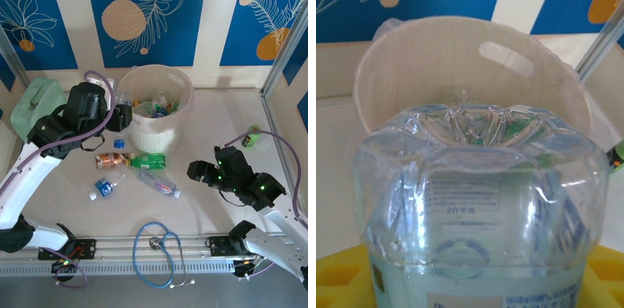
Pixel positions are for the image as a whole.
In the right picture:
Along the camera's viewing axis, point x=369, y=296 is 6.1cm out.
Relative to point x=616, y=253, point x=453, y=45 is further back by 28.8cm.
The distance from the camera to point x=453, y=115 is 10.6cm.
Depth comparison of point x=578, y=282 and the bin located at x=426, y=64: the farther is the bin located at x=426, y=64.
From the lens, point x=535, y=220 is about 6.5cm away.
